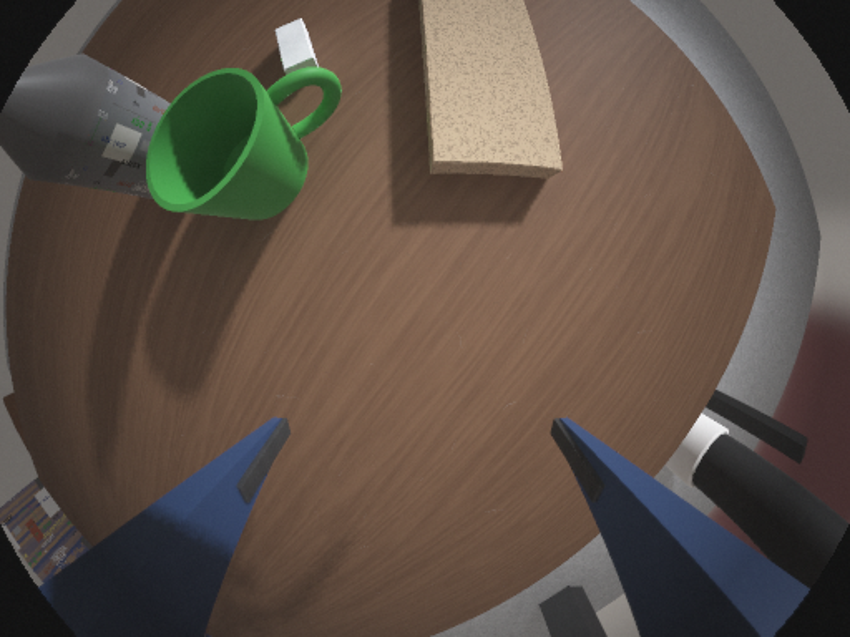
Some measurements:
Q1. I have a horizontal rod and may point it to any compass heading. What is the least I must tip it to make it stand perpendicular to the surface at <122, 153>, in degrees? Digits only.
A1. 0

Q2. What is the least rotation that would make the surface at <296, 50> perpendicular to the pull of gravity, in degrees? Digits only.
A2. 0

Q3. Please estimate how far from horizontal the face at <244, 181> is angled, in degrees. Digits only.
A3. 87

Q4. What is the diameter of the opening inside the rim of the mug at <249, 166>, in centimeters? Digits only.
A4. 6.7

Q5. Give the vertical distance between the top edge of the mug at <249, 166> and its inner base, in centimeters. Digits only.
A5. 6.6

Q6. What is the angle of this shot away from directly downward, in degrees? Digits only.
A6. 11

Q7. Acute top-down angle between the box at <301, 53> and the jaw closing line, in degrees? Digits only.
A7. 71

